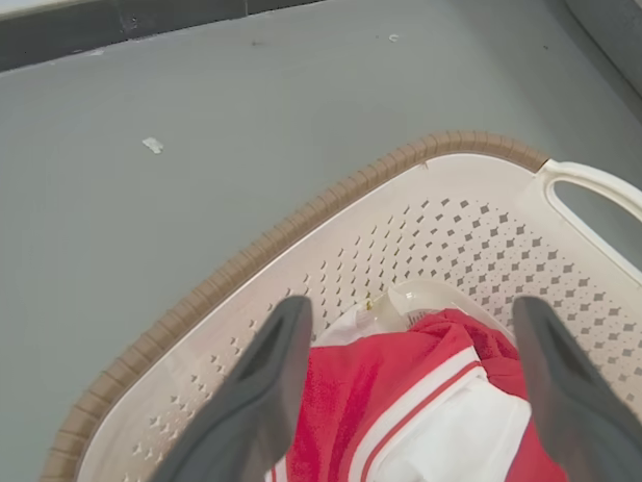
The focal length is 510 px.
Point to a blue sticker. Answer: I can't spot any blue sticker.
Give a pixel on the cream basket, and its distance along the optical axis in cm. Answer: (381, 168), 24.7cm
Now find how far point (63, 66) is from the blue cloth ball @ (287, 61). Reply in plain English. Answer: There isn't a blue cloth ball in this view.
